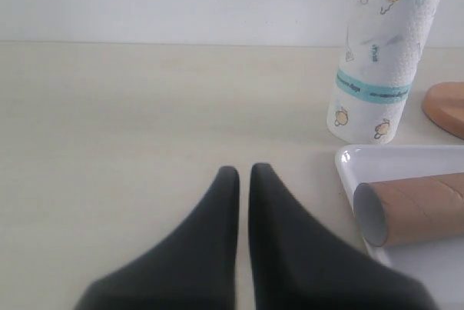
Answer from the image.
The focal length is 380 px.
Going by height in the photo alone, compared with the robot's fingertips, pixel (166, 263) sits lower.
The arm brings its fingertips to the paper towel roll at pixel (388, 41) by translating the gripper 13.9 cm right, 0.2 cm up and 27.1 cm forward.
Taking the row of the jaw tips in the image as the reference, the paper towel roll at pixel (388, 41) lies above it.
